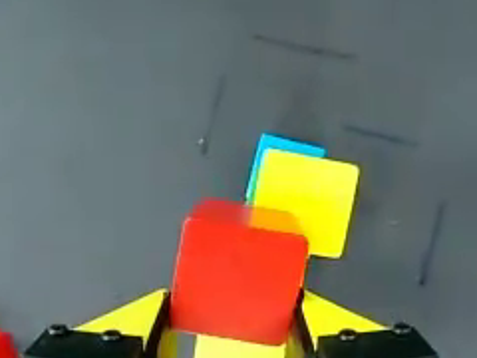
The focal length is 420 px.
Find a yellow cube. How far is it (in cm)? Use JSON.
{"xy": [315, 187], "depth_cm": 12.7}
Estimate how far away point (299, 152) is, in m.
0.208
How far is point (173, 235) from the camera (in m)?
0.224
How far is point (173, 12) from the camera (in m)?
0.228
